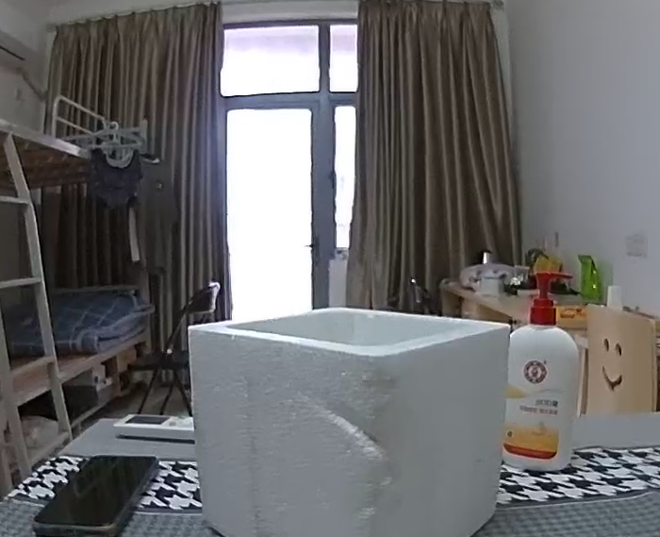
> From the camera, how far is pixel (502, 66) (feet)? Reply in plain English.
The estimated depth of pixel (502, 66) from the camera is 12.8 ft.
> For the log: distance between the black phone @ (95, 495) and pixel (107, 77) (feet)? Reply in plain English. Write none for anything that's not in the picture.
The distance of the black phone @ (95, 495) from pixel (107, 77) is about 13.3 ft.
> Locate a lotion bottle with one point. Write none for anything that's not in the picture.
(539, 400)
